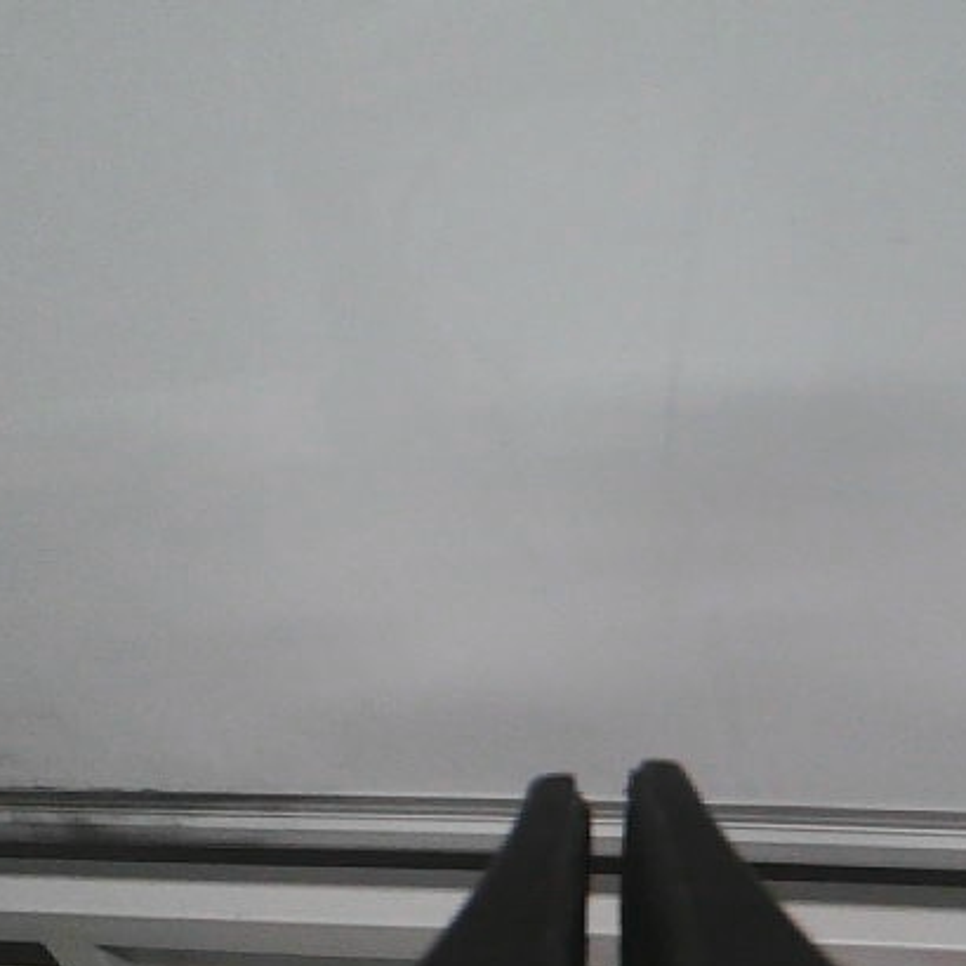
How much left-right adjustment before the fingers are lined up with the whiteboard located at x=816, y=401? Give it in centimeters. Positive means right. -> 4.0
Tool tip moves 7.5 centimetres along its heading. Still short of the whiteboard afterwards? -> Yes.
